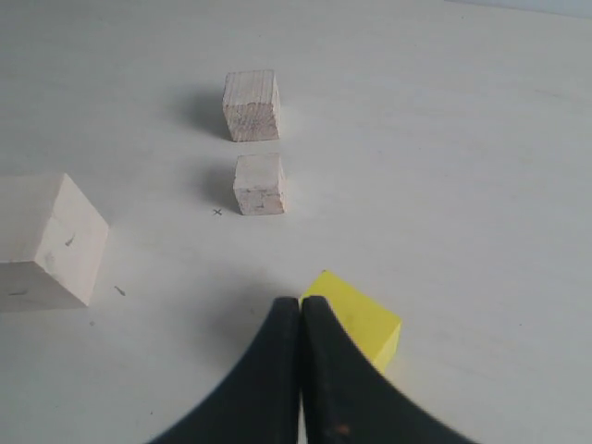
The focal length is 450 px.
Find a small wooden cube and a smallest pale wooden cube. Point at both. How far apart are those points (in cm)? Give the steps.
Small wooden cube: pixel (252, 96), depth: about 43.2 cm
Smallest pale wooden cube: pixel (260, 179), depth: about 38.9 cm
Gap across the image: about 8.2 cm
Depth gap = 43.2 - 38.9 = 4.3 cm
Distance = sqrt(gap across the image^2 + depth gap^2) = sqrt(8.2^2 + 4.3^2) = 9.3 cm
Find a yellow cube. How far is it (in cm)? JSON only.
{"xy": [373, 327], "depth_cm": 27.8}
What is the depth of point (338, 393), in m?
0.074
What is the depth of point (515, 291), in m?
0.344
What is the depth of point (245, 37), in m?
0.574
